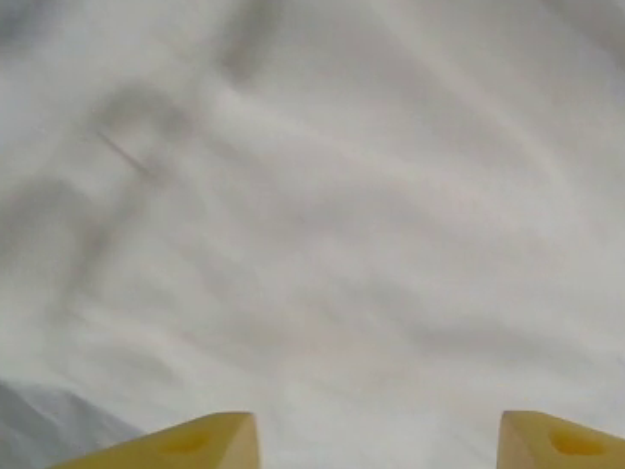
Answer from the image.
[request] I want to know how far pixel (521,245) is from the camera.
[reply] It's roughly 0.174 m from the lens.
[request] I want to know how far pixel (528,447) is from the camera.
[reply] It's roughly 0.077 m from the lens.
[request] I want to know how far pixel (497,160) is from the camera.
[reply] It's roughly 0.165 m from the lens.
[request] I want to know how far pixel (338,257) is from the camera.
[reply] It's roughly 0.180 m from the lens.
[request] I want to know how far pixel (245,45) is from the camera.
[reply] It's roughly 0.160 m from the lens.
